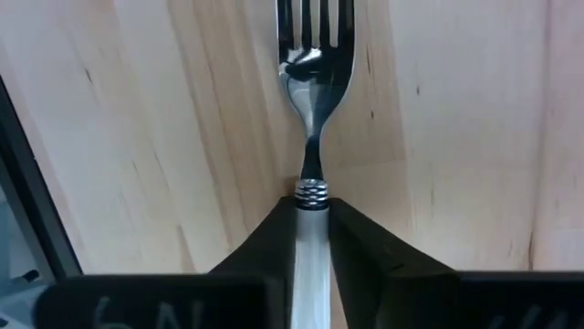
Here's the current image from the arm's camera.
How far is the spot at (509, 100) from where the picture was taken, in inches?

3.7 in.

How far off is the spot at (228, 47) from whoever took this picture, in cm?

9.9 cm.

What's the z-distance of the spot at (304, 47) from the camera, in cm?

9.1 cm.

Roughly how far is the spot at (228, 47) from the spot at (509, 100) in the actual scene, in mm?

92 mm.

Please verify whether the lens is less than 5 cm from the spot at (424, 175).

No.

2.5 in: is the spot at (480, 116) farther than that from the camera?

Yes.

